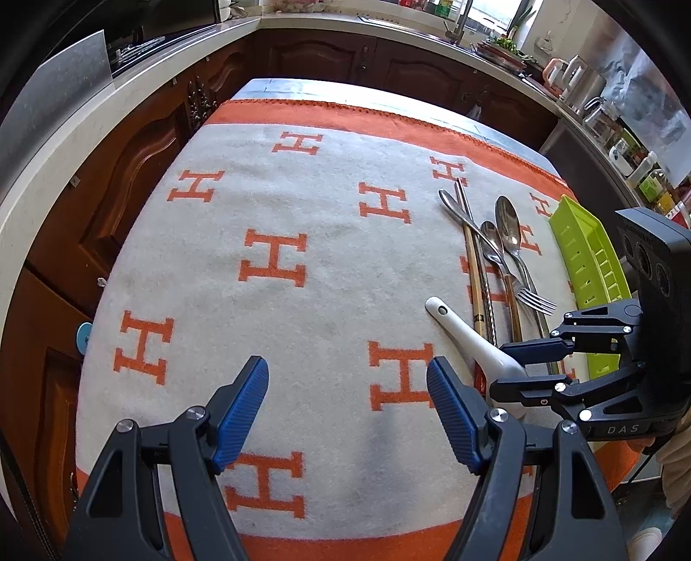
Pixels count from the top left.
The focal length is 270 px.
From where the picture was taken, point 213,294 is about 16.1 cm away.
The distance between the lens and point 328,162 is 23.9 cm.
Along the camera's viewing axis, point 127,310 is 14.2 cm out.
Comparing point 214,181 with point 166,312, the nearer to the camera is point 166,312.
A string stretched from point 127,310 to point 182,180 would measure 13.3 cm.
